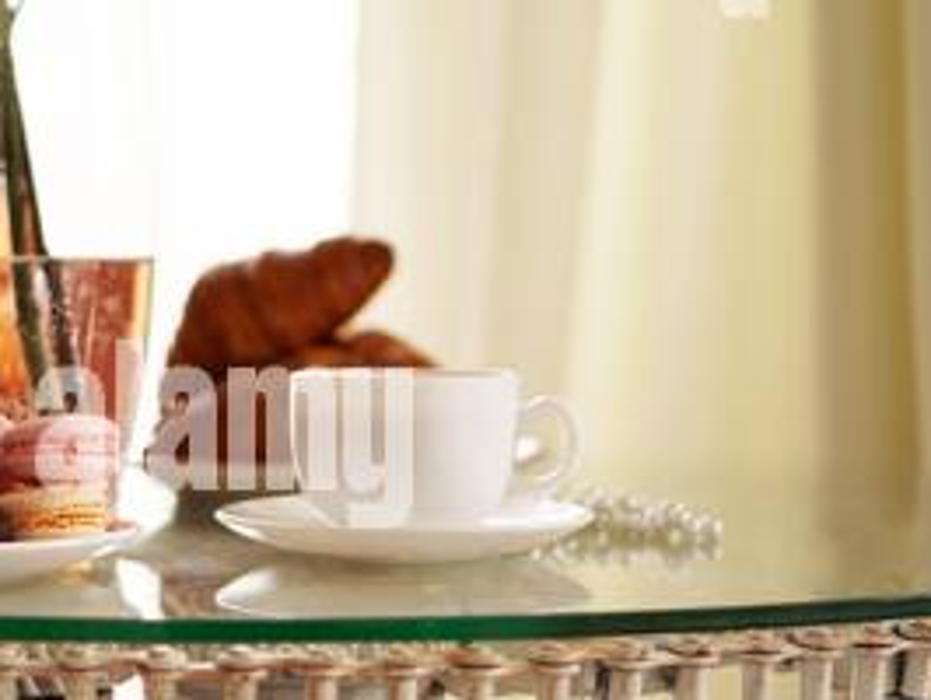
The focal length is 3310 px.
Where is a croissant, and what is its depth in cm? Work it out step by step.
Location: (278, 306)
Edges: (169, 355), (393, 257)
Span in pixels = sqrt((393 - 169)^2 + (355 - 257)^2) = 244 px
Physical span ≈ 12.2 cm
Distance from the camera = focal length * physical span / span in pixels = 3310 * 12.2 / 244 = 165.5 cm
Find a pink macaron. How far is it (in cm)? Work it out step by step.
Location: (64, 449)
Edges: (5, 453), (117, 449)
Span in pixels = sqrt((117 - 5)^2 + (453 - 449)^2) = 112 px
Physical span ≈ 4.4 cm
Distance from the camera = focal length * physical span / span in pixels = 3310 * 4.4 / 112 = 130.0 cm
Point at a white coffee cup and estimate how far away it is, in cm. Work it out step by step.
Location: (421, 446)
Edges: (292, 439), (579, 453)
Span in pixels = sqrt((579 - 292)^2 + (453 - 439)^2) = 287 px
Physical span ≈ 11.5 cm
Distance from the camera = focal length * physical span / span in pixels = 3310 * 11.5 / 287 = 132.6 cm
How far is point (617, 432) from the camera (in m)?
2.203
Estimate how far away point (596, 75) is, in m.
2.186
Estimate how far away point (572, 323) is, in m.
2.214
